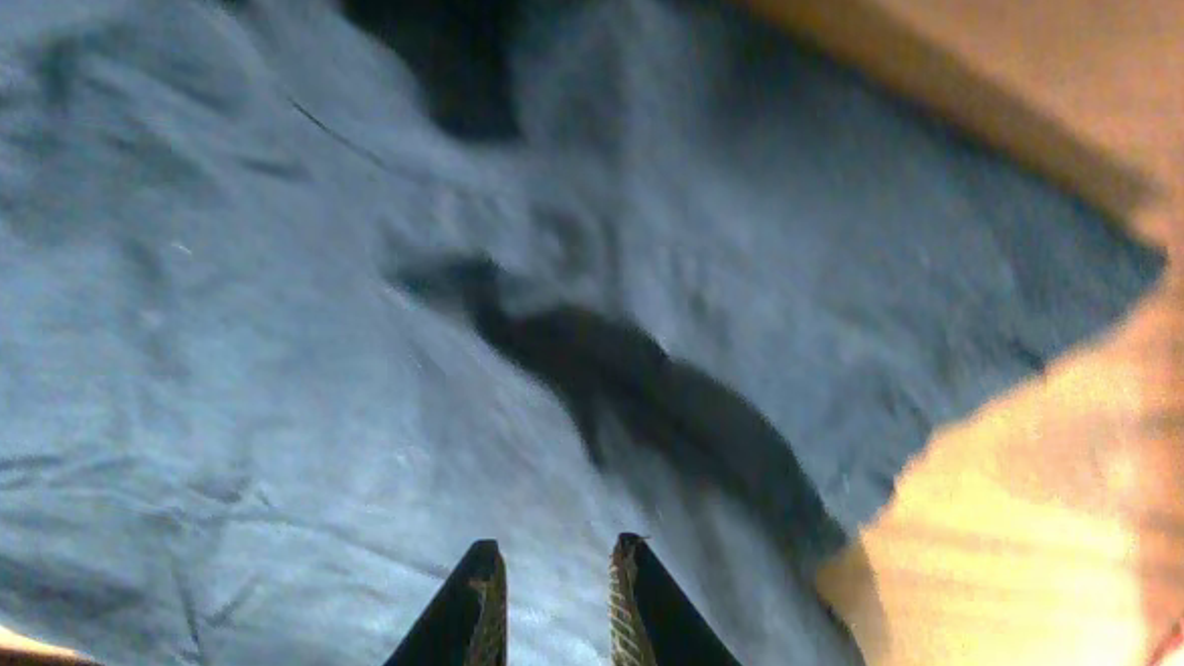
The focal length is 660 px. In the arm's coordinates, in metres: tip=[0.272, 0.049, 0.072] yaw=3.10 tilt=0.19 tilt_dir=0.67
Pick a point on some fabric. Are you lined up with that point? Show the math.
Fabric: at (418, 271)
Where the gripper would land: (603, 304)
Error right in the image ≈ -0.050 m
Error up in the image ≈ 0.006 m
Image right, in the arm's axes = (cos(yaw), sin(yaw)) = (cos(3.10), sin(3.10)) = (-0.999, 0.042)
Image up, in the arm's axes = (-sin(yaw), cos(yaw)) = (-0.042, -0.999)
Move = error right × image right + error up × image up = -0.050 × (-0.999, 0.042) + 0.006 × (-0.042, -0.999) = (0.050, -0.008) m
Goal = tip + move = (0.272, 0.049) + (0.050, -0.008) = (0.322, 0.041) m
Distance to move = √(0.050² + (-0.008)²) = 0.051 m
Lined up (within 0.02 m)? 0.051 ≥ 0.02, so no
